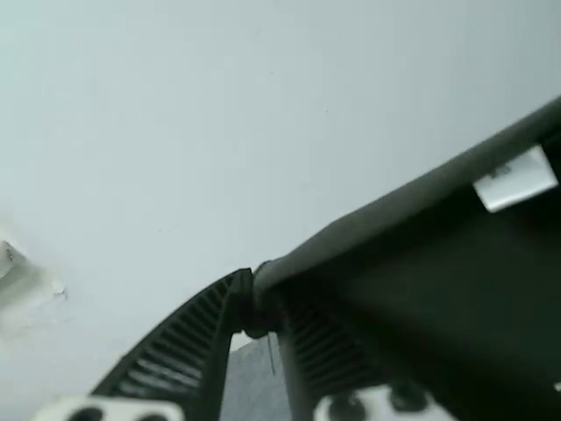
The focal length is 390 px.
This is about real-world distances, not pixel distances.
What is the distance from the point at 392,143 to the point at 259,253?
0.204 meters

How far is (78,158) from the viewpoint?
0.432m

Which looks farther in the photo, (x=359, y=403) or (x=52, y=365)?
(x=52, y=365)

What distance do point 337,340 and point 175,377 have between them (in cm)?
3.8

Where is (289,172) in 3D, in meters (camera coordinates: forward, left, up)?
(0.451, -0.012, 0.045)

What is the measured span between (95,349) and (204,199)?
27.2 cm

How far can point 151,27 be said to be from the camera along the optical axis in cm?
38.5

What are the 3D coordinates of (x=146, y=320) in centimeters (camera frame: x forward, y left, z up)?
(52.3, 17.4, -14.4)

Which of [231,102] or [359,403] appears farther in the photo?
[231,102]

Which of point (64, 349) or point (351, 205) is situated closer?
point (351, 205)

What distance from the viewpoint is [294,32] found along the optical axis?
15.46 inches

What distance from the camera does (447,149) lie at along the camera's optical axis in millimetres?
453

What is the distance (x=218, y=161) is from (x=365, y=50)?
0.634 ft

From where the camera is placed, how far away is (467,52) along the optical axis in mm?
407

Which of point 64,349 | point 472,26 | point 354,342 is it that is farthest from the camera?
point 64,349

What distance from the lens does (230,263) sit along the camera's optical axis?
494 millimetres

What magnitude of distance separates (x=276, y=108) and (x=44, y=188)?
27.3 centimetres

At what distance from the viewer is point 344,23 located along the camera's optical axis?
391mm

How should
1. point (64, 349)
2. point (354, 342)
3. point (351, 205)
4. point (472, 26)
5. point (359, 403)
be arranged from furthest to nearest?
point (64, 349) > point (351, 205) > point (472, 26) > point (354, 342) > point (359, 403)

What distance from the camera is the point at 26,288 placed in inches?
19.50

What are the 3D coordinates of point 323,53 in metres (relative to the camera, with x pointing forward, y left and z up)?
(0.402, -0.044, 0.160)

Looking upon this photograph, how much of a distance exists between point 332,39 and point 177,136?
190mm

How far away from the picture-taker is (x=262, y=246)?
0.488 m
